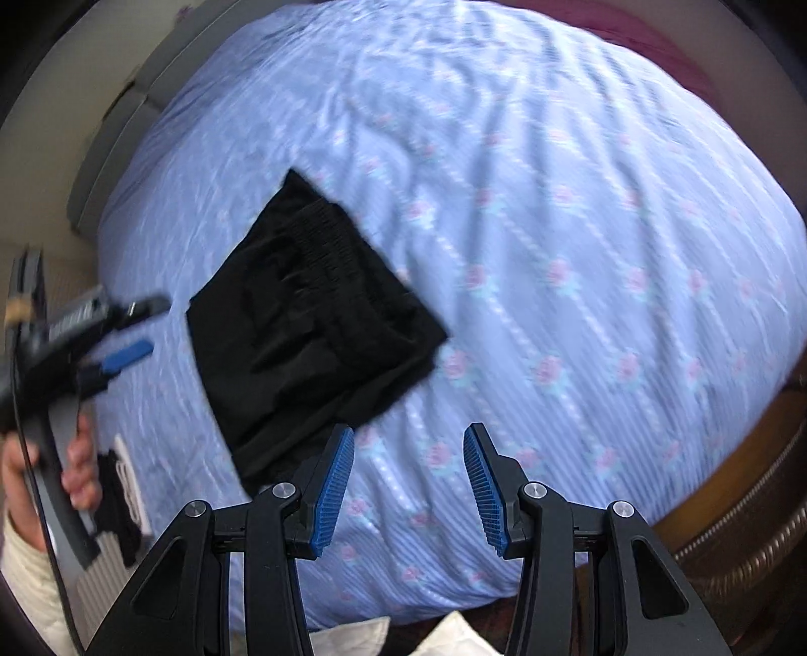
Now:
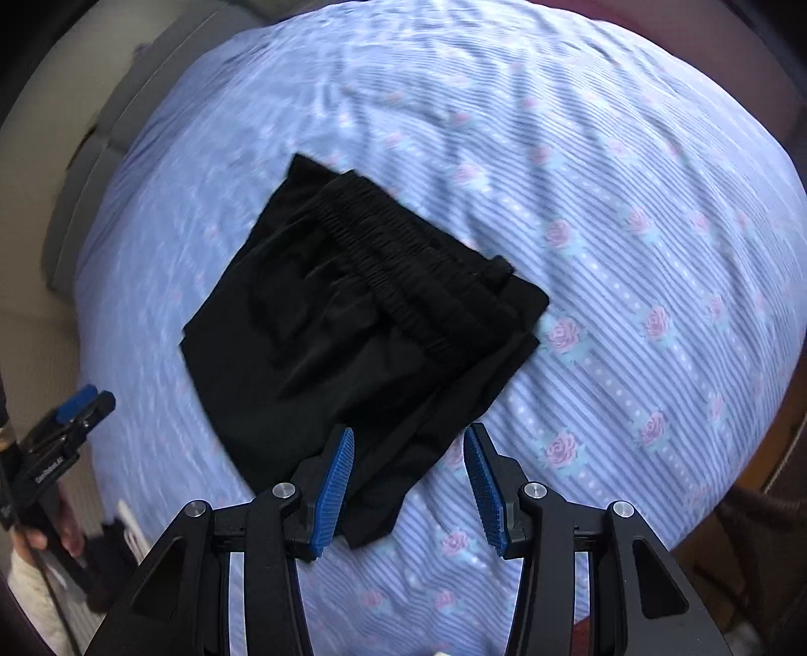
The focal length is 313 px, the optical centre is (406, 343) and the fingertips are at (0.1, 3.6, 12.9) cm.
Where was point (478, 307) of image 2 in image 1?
[377, 334]
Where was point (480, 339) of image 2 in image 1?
[381, 357]
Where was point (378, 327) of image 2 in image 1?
[314, 334]
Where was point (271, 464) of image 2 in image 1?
[238, 420]
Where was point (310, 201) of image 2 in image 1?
[293, 217]
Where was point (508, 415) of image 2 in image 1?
[404, 416]
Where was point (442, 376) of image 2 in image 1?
[352, 378]
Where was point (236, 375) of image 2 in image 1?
[224, 346]
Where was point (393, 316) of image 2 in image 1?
[323, 329]
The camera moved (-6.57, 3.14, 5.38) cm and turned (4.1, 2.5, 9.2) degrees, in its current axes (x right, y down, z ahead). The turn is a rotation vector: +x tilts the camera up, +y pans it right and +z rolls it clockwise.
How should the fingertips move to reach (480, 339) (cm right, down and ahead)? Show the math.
In image 1: (381, 357)
Lens distortion: small
Corrected for the turn = (381, 357) rotated by (-4.1, -2.5, -9.2) degrees = (371, 385)
Parallax in x = 371 - 480 = -109 px
Pixels from centre = 371 - 406 = -35 px
Depth = (focal length · move right - pixels from centre · move ahead) / parallax = (313 · (-6.57) - (-35) · 5.38) / (-109) = (-2056.41 - (-188.3)) / (-109) = -1868.11 / (-109) = 17.1 cm
Right of the camera = (x - centre x) · depth / focal length = (480 - 406) · 17.1 / 313 = 4.0 cm
Down from the camera = (y - centre y) · depth / focal length = (339 - 343) · 17.1 / 313 = -0.2 cm
From the fingertips = (right, down, depth) - fingertips = (4.0, -0.2, 17.1) - (0.1, 3.6, 12.9) = (3.9, -3.8, 4.2) cm
Between the fingers? no
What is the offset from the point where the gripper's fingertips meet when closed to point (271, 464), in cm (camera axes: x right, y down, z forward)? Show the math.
In image 1: (238, 420)
Lens distortion: too large to triangulate
Depth ≈ 22.4 cm
Right of the camera ≈ -11.1 cm
Down from the camera ≈ 9.8 cm
From the fingertips = (right, down, depth) - fingertips = (-11.1, 9.8, 22.4) - (0.1, 3.6, 12.9) = (-11.2, 6.2, 9.5) cm
Between the fingers? no
